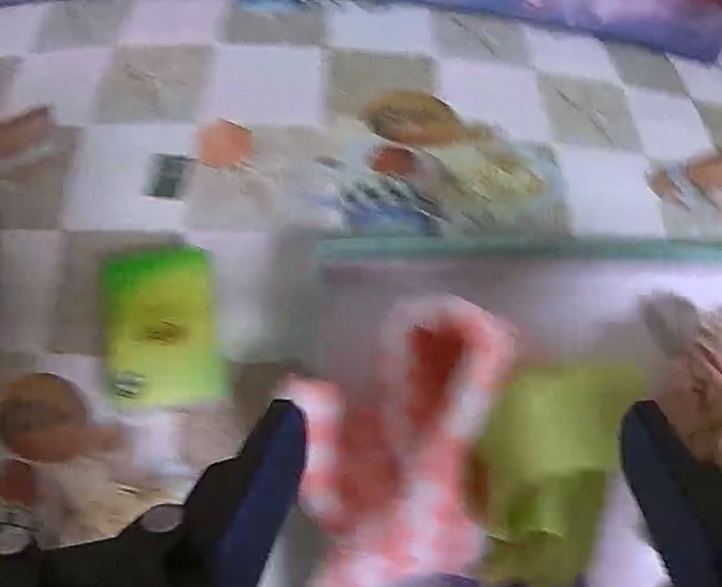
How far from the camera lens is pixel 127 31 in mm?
300

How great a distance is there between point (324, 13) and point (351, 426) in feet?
0.852

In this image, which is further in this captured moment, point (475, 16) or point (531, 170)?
point (475, 16)

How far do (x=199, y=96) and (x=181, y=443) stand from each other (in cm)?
18.4

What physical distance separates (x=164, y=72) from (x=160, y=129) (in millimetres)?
43

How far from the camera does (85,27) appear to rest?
11.74 inches

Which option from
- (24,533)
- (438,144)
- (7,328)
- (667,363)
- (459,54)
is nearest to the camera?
(24,533)

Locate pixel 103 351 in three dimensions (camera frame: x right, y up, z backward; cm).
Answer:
(-11.8, -2.7, -23.1)

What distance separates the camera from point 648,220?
11.54 inches

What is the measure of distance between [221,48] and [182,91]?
0.132ft

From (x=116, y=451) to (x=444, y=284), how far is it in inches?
6.68

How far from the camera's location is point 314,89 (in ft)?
0.976

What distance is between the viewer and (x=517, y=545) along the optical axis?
0.567 ft

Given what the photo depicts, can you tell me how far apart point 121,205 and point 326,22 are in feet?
0.560

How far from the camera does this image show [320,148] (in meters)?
0.283

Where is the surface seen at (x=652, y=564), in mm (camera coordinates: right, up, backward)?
(135, -135, -216)

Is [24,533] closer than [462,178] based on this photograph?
Yes

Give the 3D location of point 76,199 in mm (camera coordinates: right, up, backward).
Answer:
(-149, 45, -255)

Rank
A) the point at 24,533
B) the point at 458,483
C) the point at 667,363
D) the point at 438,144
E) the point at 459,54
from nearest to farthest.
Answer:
the point at 458,483 < the point at 24,533 < the point at 667,363 < the point at 438,144 < the point at 459,54

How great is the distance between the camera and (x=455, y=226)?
0.275 meters

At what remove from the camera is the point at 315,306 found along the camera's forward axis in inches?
9.88

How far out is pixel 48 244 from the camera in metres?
0.245

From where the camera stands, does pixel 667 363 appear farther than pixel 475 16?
No
